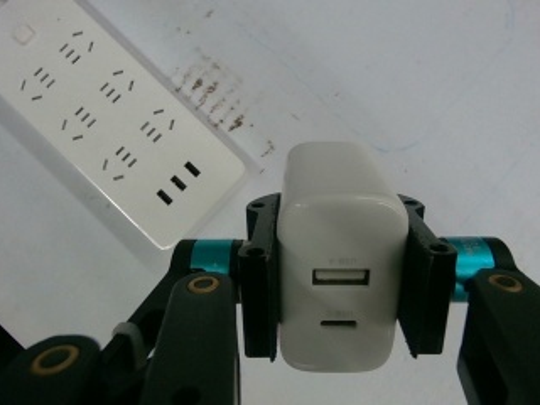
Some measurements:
please estimate depth for pixel (x=225, y=80)
1) 30 cm
2) 48 cm
1)
what depth is pixel (x=486, y=199) at
1) 29 cm
2) 43 cm
1)
Can you measure pixel (x=206, y=93) to pixel (x=486, y=199)?
1) 14 cm
2) 24 cm
2)
how far is pixel (x=520, y=233) from pixel (x=459, y=282) in real life
1) 12 cm
2) 6 cm
3) 26 cm
4) 55 cm
3)
